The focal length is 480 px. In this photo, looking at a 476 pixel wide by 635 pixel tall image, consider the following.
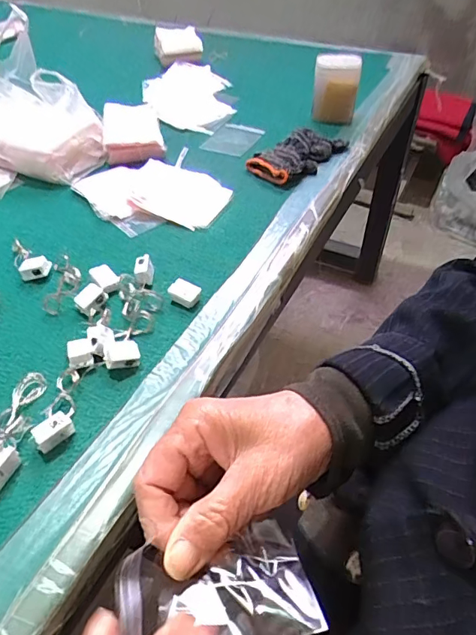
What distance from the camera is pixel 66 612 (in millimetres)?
289

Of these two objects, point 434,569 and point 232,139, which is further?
point 232,139

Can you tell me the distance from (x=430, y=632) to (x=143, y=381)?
0.860ft

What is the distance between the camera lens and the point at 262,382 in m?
1.151

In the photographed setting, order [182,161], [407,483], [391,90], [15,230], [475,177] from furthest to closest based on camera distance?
[475,177] > [391,90] > [182,161] > [15,230] > [407,483]

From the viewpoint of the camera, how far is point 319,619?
0.203m

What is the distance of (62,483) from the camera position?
1.081 feet

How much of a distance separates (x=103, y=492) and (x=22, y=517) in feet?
0.174

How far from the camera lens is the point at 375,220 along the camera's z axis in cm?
123.3

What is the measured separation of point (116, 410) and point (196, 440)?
0.156 m

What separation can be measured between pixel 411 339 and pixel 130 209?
385mm

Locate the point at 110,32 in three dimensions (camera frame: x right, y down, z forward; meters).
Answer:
(-0.277, -0.621, 1.036)

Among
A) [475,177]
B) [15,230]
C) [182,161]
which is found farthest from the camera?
[475,177]

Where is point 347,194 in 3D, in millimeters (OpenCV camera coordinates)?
(153, -171, 662)

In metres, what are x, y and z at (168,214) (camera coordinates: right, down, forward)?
(-0.080, -0.120, 0.551)

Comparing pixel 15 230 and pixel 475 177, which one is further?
pixel 475 177

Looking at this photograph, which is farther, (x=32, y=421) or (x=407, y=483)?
(x=32, y=421)

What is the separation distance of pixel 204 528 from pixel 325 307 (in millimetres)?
1116

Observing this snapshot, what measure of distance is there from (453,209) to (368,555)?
56.45 inches

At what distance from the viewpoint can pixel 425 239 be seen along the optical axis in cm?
149.5

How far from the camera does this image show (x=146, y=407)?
375mm

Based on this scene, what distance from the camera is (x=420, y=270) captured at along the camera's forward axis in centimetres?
137.4

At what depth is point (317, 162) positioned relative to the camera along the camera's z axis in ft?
2.107
